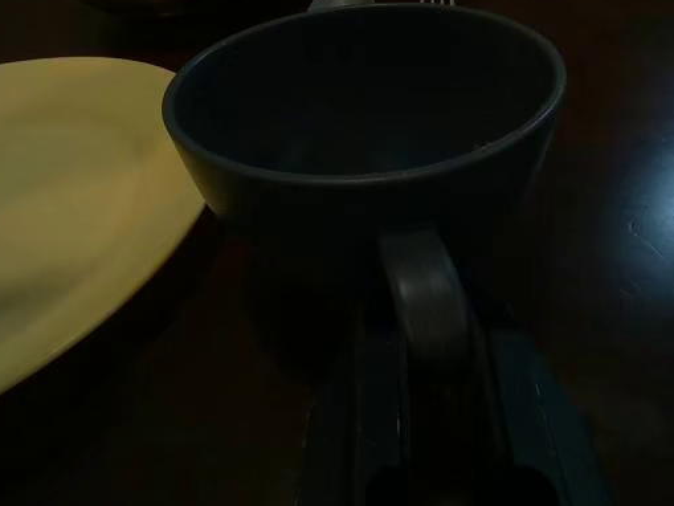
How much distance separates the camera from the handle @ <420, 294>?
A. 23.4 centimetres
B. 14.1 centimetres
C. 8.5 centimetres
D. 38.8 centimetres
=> C. 8.5 centimetres
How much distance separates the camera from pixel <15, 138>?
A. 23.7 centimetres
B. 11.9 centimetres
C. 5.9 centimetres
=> A. 23.7 centimetres
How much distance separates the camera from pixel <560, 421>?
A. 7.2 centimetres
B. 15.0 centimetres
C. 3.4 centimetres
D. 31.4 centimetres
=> A. 7.2 centimetres
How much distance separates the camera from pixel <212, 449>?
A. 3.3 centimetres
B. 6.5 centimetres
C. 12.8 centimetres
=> C. 12.8 centimetres
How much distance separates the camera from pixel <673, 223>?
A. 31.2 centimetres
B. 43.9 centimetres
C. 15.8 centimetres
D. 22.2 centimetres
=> C. 15.8 centimetres
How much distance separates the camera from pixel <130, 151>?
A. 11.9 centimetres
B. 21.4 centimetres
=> B. 21.4 centimetres
